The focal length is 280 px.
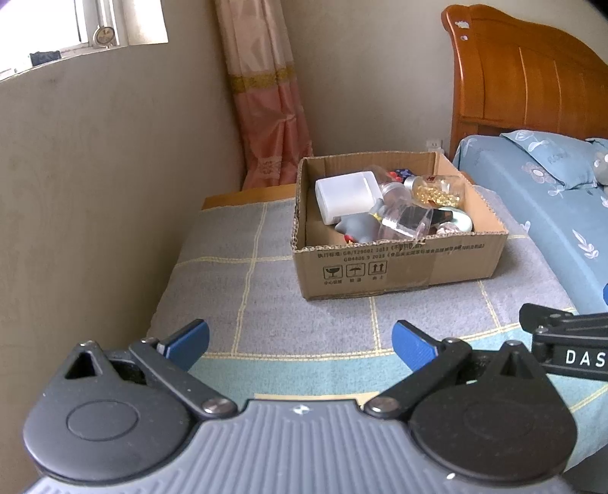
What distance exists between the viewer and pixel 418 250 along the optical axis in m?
0.276

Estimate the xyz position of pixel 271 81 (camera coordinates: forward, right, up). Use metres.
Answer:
(0.784, -0.094, 0.559)

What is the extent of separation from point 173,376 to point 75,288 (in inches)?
12.13

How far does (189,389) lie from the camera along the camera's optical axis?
0.217 feet

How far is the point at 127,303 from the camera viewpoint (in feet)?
1.190

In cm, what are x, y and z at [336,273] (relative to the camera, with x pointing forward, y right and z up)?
(29.9, 3.8, -1.9)

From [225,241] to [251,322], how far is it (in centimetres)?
16.5

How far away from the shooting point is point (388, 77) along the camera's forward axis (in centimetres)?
103.0

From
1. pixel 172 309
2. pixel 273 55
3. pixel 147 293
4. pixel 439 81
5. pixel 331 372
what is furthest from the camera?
pixel 439 81

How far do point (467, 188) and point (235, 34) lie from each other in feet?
2.632

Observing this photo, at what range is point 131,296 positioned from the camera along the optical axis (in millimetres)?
375

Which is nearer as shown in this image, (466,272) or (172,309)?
(466,272)

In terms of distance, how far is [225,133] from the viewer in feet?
2.739

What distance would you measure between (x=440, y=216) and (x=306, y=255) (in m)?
0.196

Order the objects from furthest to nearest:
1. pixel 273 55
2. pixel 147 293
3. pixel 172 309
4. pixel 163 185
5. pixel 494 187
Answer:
pixel 494 187, pixel 273 55, pixel 163 185, pixel 147 293, pixel 172 309

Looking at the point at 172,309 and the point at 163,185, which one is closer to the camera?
the point at 172,309

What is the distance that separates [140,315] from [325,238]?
31.1cm

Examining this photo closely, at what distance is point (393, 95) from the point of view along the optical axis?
1085mm

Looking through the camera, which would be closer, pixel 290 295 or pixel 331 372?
pixel 331 372

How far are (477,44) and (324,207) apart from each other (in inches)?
44.80

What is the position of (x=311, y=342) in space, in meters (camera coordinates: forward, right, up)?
(0.290, 0.012, -0.092)

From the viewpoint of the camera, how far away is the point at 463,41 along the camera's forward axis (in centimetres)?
75.8

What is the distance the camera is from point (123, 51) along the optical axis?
31.2 cm
